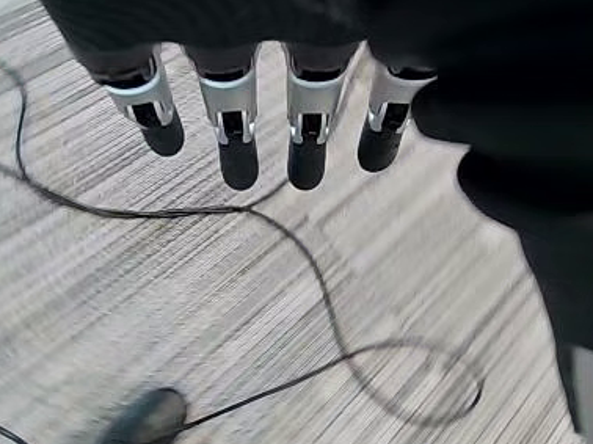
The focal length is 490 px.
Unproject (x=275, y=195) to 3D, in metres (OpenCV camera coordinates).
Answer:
(-0.031, -0.037, 0.689)

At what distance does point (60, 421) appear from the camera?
1.686 feet

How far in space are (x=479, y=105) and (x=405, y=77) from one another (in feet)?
0.170

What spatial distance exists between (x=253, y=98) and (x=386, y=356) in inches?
23.44

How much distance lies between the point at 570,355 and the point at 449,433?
2.248 ft

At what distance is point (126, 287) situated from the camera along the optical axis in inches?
22.74

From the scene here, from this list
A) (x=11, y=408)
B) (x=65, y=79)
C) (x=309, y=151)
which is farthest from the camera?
(x=65, y=79)

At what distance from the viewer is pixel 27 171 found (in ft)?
1.926

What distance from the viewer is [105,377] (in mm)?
540

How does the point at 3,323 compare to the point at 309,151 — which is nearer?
the point at 309,151

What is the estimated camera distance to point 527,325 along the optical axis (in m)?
0.795

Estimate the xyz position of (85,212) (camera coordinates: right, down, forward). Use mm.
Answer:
(-257, -11, 592)

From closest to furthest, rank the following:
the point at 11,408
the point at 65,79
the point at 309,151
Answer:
the point at 309,151 < the point at 11,408 < the point at 65,79

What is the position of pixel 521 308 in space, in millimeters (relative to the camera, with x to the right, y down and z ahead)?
(363, 141, 800)

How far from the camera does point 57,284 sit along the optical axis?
21.77 inches

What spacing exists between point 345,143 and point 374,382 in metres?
0.355

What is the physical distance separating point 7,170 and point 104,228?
0.434 feet

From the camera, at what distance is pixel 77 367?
1.749ft

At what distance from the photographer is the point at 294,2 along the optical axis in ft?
0.249

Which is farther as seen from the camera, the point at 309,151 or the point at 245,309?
the point at 245,309

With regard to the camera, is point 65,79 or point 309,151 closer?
point 309,151

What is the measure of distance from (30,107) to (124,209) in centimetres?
17.1

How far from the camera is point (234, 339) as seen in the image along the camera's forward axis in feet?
1.982
